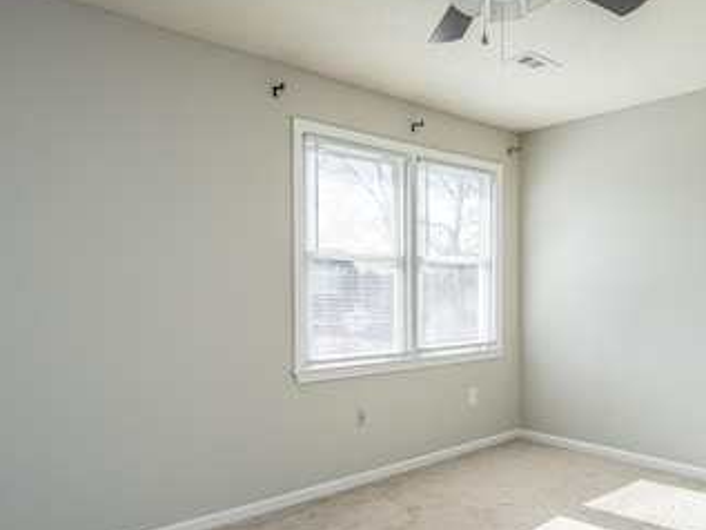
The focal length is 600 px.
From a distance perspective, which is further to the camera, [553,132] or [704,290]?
[553,132]

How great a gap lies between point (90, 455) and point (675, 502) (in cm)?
294

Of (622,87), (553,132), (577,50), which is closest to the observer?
(577,50)

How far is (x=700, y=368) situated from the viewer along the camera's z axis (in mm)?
3395

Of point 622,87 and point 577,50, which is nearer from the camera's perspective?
point 577,50

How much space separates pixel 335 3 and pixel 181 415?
201 centimetres

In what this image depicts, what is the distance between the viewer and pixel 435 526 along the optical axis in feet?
9.53

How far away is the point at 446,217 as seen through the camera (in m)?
4.18

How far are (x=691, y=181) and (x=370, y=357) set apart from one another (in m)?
2.29

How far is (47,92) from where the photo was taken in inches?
111

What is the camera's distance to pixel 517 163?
458 centimetres

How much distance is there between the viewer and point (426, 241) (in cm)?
404

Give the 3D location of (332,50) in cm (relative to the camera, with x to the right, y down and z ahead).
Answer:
(-7, -108, 319)

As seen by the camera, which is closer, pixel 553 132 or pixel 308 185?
pixel 308 185

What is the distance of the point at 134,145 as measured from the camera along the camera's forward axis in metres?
3.00

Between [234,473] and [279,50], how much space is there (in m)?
2.17

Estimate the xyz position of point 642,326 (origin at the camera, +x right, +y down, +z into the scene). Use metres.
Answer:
(1.94, 0.41, 3.72)

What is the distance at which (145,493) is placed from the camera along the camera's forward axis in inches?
116

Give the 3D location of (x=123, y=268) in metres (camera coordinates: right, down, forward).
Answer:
(-0.99, 0.03, 2.95)

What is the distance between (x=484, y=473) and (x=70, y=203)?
2.69 metres

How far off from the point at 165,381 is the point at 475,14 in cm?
214

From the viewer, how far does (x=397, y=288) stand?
12.7ft

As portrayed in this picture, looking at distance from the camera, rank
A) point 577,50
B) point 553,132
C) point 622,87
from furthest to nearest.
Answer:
1. point 553,132
2. point 622,87
3. point 577,50
